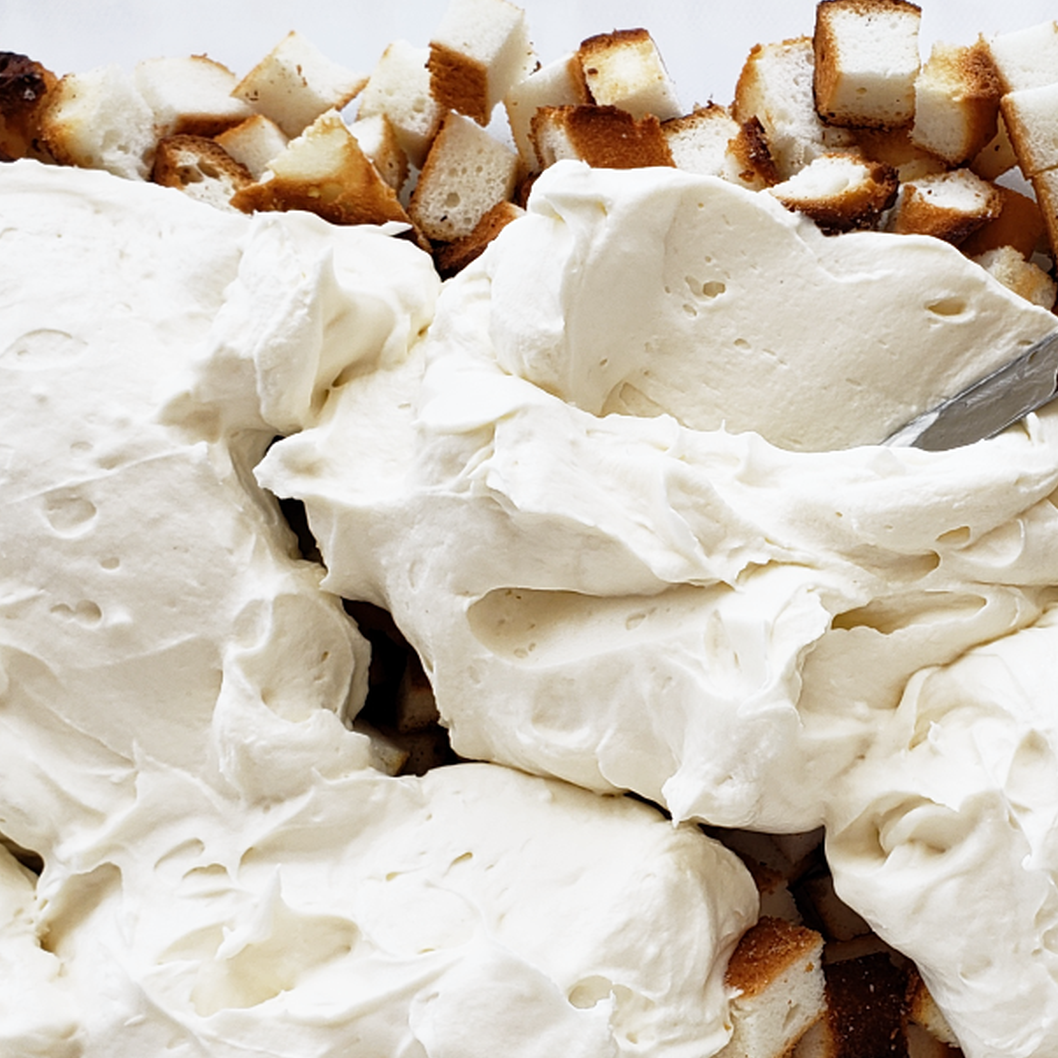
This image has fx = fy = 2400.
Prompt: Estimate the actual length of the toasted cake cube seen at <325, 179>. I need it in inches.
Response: about 1.0 inches

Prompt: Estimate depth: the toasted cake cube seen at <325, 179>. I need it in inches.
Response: about 15.5 inches

